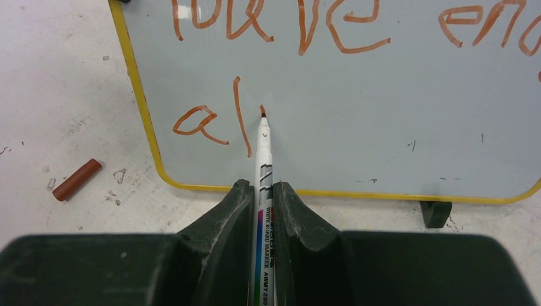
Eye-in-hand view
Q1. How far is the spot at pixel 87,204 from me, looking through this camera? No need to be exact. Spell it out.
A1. Two hundred thirty-nine millimetres

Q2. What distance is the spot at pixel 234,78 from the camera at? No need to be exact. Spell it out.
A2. One hundred sixty-seven millimetres

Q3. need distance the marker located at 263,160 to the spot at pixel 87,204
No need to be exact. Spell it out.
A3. One hundred eighty-two millimetres

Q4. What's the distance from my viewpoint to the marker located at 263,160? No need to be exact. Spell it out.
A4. One hundred fifty-three millimetres

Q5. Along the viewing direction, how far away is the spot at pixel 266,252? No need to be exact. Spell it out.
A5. One hundred seventeen millimetres

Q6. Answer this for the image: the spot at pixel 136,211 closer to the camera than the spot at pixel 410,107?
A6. Nope

